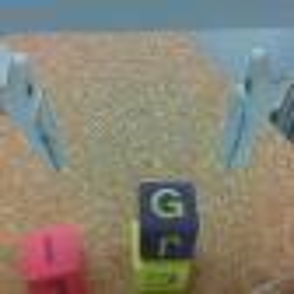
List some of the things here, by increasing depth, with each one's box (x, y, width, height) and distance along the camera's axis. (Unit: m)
- dark blue letter cube: [140, 182, 60, 77]; 0.207 m
- red letter cube: [21, 224, 63, 70]; 0.231 m
- yellow-green letter cube: [133, 220, 56, 70]; 0.235 m

